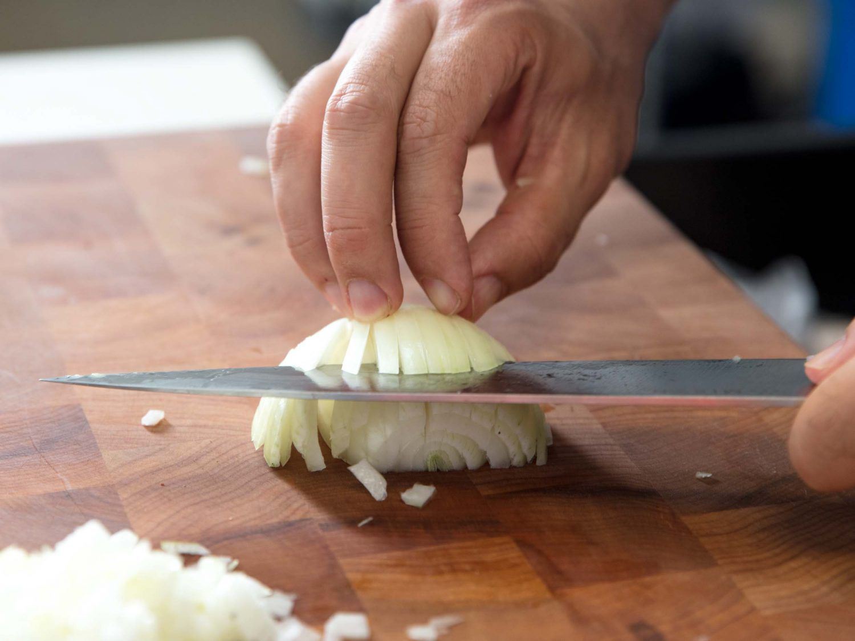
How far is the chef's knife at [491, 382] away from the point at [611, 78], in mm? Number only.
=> 150
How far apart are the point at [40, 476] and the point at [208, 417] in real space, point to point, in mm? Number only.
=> 54
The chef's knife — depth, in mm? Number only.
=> 409
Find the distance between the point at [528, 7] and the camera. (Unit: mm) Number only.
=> 472
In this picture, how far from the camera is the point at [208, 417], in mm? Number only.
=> 444
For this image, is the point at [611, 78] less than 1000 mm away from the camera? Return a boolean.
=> True
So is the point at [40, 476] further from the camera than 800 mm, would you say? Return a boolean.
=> False
